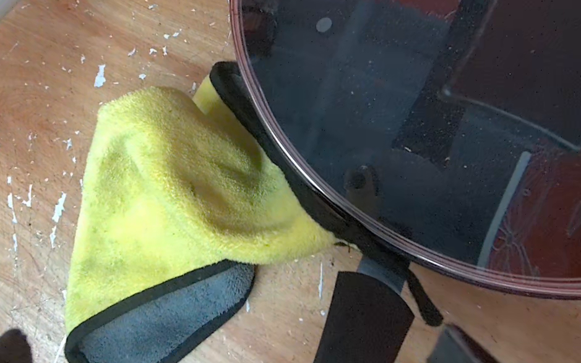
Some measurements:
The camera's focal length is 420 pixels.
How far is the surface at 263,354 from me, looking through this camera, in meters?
Its depth is about 0.291 meters.
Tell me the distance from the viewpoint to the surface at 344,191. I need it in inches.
Its depth is about 8.7 inches.
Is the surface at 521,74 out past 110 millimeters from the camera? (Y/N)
Y
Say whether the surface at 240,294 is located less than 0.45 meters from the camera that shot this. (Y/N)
Y
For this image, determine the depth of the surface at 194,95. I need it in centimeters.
Around 32.6 centimeters.
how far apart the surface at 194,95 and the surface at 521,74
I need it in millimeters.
Close to 241 millimeters.
